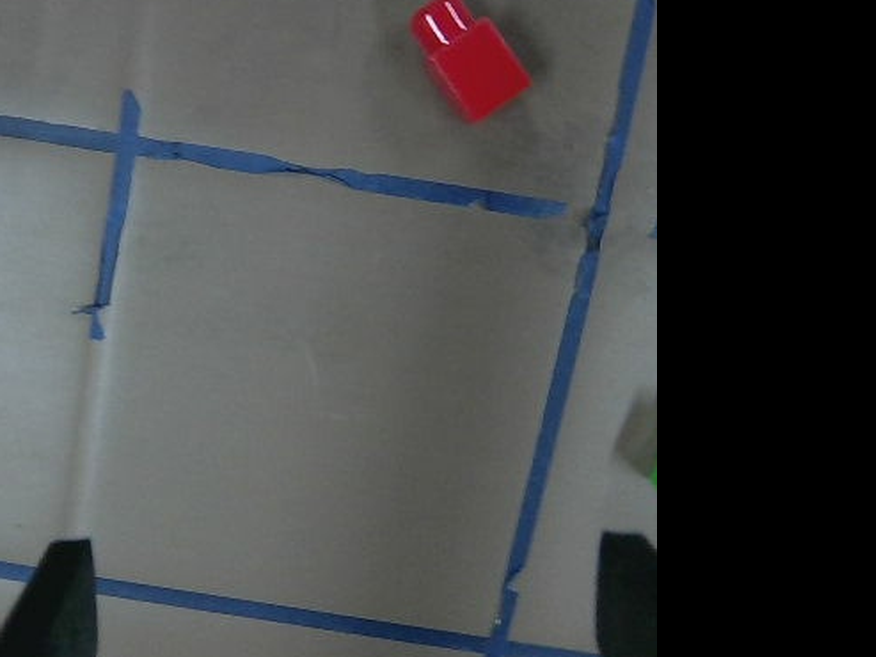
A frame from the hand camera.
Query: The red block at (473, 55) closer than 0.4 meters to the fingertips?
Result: yep
